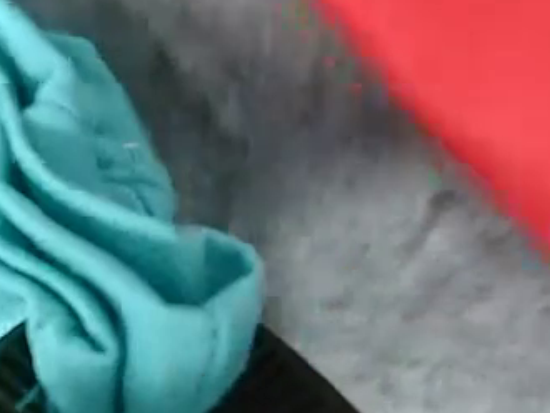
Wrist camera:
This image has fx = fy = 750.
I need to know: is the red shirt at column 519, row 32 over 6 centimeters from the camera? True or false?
True
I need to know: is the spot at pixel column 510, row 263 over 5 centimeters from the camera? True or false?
True
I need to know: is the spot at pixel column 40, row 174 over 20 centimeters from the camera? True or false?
False
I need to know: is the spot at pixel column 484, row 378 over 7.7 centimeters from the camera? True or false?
True
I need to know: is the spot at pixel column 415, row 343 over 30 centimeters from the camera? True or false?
False
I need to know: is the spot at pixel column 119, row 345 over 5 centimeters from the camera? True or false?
True
